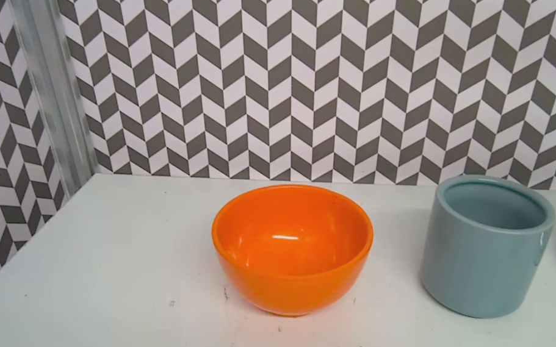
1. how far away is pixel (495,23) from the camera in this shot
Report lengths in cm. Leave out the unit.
43.8
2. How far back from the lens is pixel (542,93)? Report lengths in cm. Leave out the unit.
46.2
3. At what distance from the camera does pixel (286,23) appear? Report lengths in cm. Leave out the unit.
44.5
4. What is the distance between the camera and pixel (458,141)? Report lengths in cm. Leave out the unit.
48.3
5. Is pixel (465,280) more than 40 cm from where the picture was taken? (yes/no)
No.
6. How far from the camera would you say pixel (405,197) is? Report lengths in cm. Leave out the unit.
46.4
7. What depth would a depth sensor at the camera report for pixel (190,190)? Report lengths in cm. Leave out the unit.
46.8
